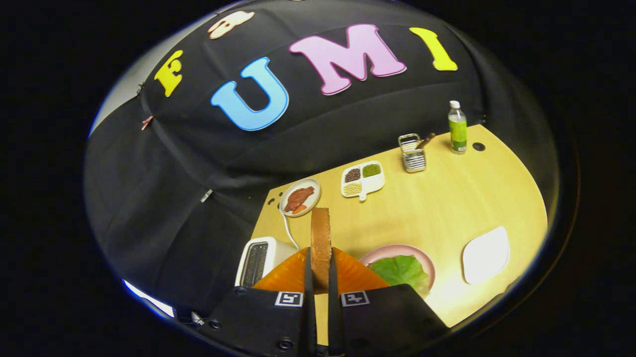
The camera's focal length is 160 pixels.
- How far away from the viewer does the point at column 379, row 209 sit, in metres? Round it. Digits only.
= 0.45
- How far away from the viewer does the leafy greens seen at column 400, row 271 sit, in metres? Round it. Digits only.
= 0.26
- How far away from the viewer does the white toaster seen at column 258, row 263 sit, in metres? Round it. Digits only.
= 0.31
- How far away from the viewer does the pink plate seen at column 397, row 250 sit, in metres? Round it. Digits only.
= 0.31
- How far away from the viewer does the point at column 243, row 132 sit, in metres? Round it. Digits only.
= 0.64
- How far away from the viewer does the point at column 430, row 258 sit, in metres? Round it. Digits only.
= 0.25
